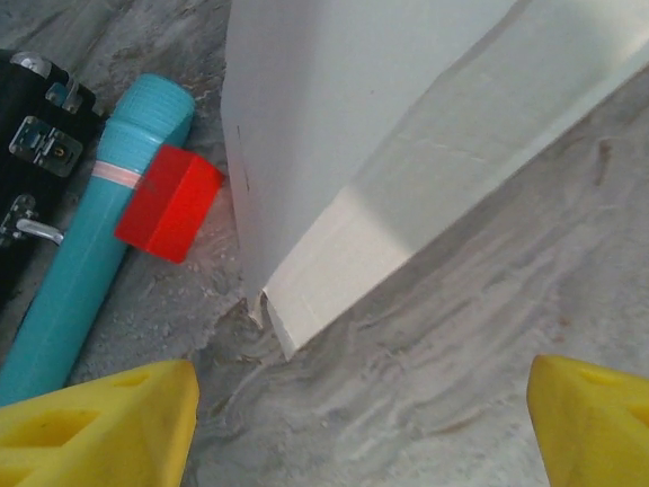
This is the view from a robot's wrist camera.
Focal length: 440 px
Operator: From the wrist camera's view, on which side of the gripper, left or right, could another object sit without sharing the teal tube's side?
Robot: right
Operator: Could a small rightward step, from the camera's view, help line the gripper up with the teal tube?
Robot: no
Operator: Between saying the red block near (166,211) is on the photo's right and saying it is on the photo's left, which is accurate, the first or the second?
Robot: the second
